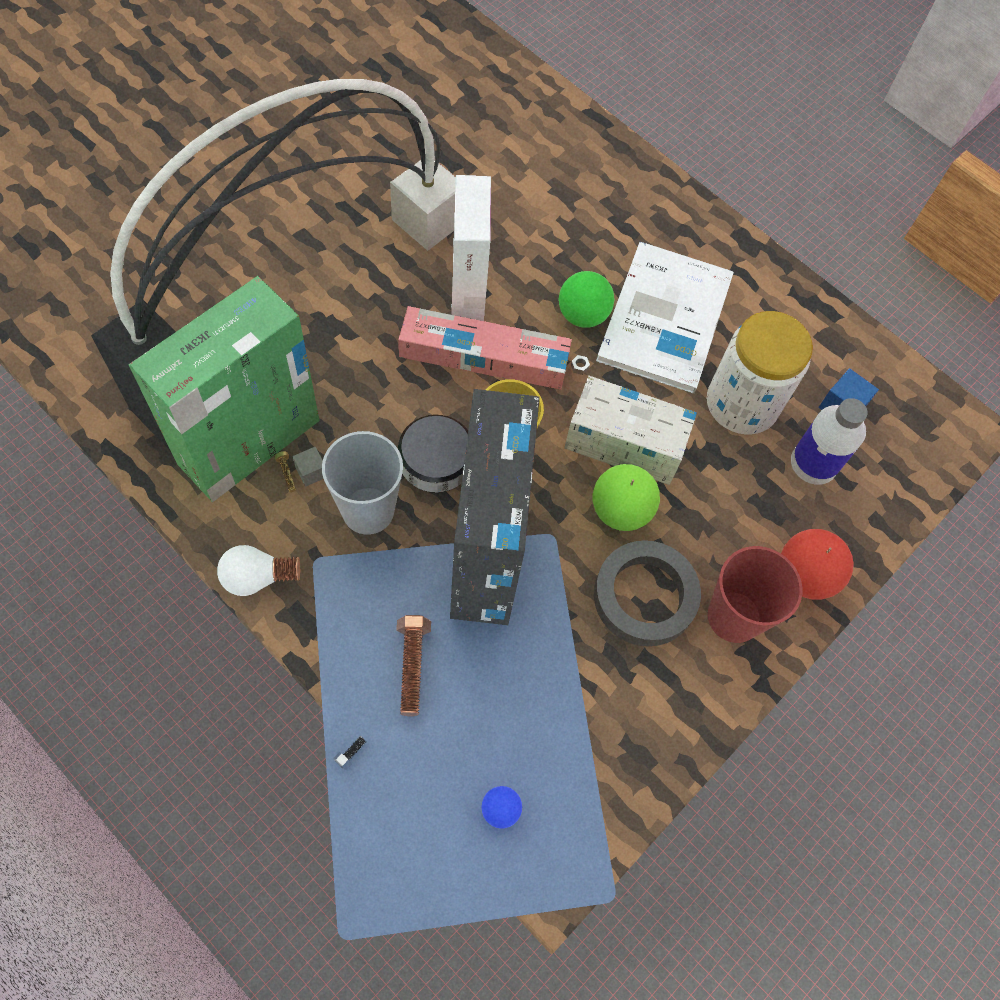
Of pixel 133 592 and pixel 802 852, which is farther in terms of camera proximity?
pixel 133 592

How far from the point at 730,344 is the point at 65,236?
2.678 ft

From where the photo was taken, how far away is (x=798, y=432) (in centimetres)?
125.8

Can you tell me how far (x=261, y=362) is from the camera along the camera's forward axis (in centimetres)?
104.1

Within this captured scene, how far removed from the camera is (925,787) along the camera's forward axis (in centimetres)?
189.9

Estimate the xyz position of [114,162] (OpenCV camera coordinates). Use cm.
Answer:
(-49.4, -43.2, 136.0)

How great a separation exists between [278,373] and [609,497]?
37.1 cm

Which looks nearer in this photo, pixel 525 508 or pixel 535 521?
pixel 525 508

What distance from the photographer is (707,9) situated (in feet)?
8.769

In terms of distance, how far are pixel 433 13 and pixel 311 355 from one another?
1.920ft

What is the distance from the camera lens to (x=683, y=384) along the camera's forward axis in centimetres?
126.5

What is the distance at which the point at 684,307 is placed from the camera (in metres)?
1.305

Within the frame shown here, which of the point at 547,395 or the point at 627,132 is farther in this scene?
the point at 627,132

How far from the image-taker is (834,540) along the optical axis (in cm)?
112.8

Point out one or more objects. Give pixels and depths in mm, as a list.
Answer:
- bulb [253, 570]: 1096 mm
- book [665, 317]: 1297 mm

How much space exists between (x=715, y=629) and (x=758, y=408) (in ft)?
0.831

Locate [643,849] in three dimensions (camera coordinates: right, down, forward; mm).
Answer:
(142, 346, 1051)

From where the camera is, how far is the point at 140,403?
112.9 centimetres
